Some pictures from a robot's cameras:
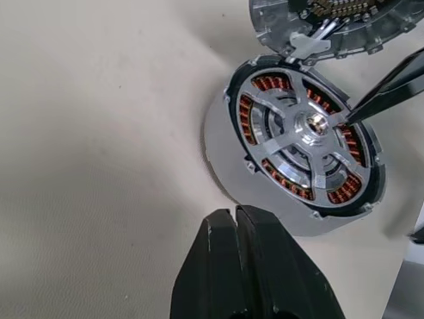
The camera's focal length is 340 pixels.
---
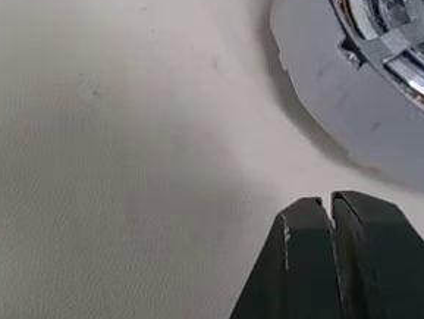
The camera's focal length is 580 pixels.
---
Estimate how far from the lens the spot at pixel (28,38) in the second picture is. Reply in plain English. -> The camera is 5 inches from the spot at pixel (28,38) in the second picture.
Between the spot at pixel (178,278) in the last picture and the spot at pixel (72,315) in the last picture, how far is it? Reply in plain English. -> Looks like 1 inch.
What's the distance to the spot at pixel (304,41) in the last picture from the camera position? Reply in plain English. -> It's about 6 inches away.
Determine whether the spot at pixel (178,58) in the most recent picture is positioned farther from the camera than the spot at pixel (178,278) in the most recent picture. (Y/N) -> Y
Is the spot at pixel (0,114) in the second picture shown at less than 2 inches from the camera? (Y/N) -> N
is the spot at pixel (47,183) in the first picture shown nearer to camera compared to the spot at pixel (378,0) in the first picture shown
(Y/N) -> Y
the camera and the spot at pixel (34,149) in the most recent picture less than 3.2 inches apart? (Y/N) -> N
